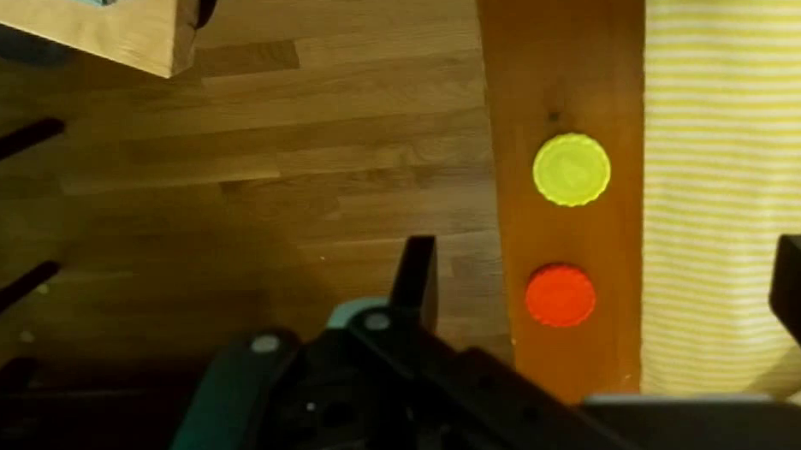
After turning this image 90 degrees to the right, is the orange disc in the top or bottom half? bottom
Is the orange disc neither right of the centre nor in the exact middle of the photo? no
